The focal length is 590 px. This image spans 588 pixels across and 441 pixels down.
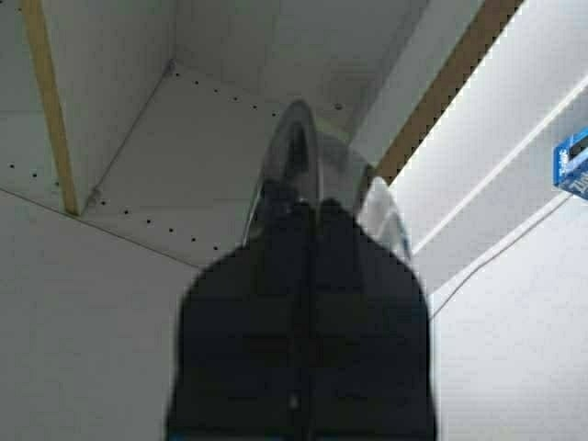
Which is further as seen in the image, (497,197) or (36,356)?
(497,197)

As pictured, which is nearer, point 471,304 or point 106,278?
point 106,278

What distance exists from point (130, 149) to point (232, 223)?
0.171 meters

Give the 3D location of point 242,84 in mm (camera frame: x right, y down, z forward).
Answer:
(-116, -179, 873)

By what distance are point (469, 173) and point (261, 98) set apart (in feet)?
1.118

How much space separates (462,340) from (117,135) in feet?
2.102

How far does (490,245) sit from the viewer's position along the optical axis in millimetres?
1047

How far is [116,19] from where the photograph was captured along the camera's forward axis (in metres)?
0.603

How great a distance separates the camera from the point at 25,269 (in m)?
0.681

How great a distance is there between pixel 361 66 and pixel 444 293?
0.573 metres

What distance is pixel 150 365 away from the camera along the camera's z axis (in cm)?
66.8

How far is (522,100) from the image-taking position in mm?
790

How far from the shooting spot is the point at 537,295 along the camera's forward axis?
84.5 cm

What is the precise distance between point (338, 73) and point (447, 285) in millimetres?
558

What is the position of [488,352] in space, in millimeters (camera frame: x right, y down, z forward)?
(252, 221, 903)

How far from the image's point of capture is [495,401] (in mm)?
827

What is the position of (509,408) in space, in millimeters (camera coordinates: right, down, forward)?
(249, 268, 791)

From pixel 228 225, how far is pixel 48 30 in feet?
1.162

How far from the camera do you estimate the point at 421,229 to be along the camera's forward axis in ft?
3.559

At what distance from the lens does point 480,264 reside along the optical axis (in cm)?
107.7
